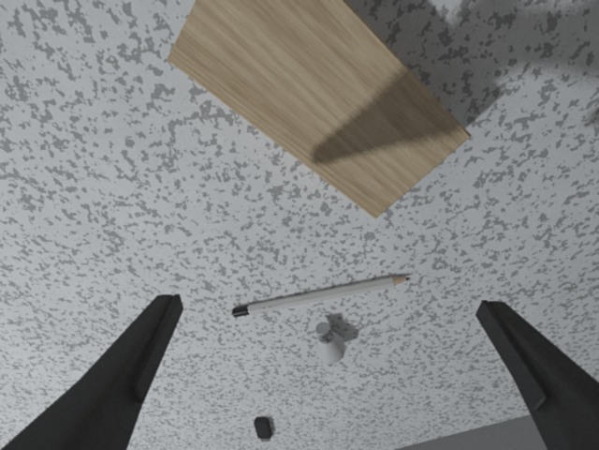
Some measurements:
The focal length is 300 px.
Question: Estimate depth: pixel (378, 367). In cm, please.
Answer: Maybe 28.4 centimetres.

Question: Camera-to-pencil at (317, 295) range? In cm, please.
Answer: Approximately 22.1 centimetres.

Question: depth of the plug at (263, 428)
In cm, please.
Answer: That's 34.4 centimetres.

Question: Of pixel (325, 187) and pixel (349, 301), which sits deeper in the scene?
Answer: Probably pixel (349, 301).

